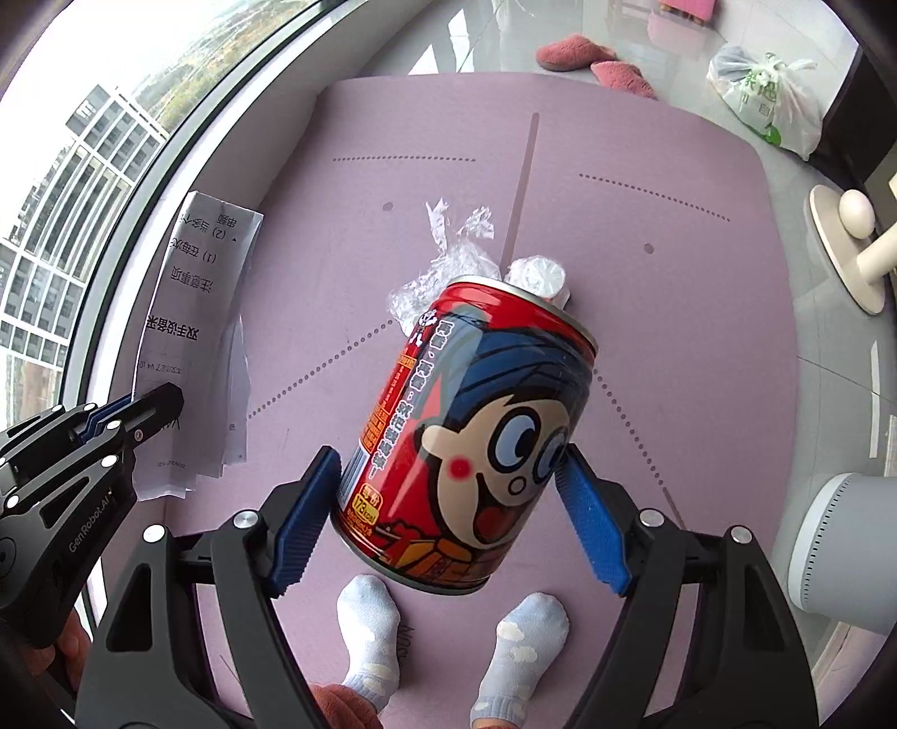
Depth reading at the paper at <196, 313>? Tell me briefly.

Around 4.6 in.

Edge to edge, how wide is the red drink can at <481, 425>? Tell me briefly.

Close to 2.0 in.

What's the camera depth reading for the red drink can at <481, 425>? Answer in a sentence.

It's roughly 3.0 in from the lens.

